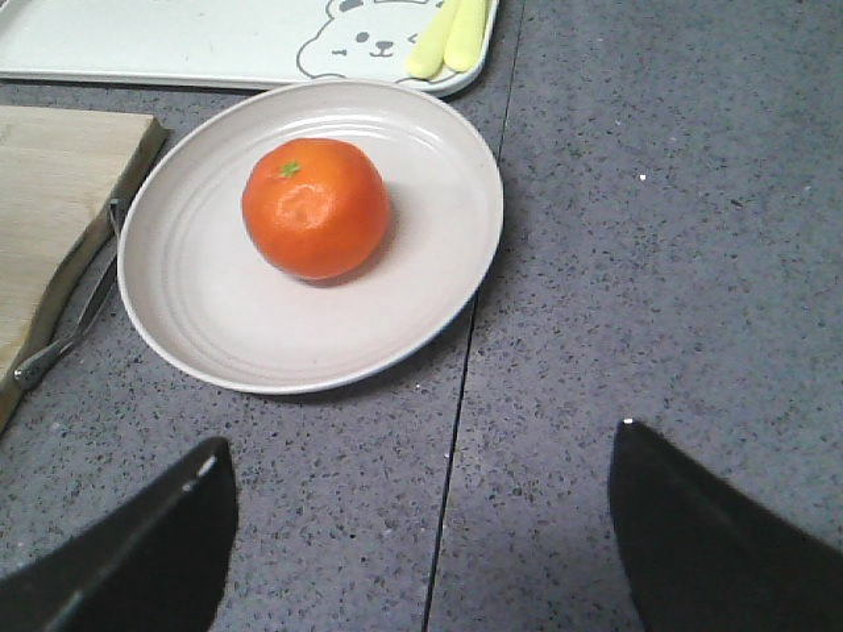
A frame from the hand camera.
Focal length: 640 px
Which side, right or left, should the arm veer to deliberately nudge the white tray at pixel (261, 45)?
[a] right [b] left
Answer: [b]
Moving sideways at a steady speed, the white tray at pixel (261, 45) would exit the picture slowest by heading which way, right or left?
[a] left [b] right
Answer: [b]
If you stood in front of the camera looking at it, would the plate at pixel (241, 325) be on your right?
[a] yes [b] no
Answer: [a]
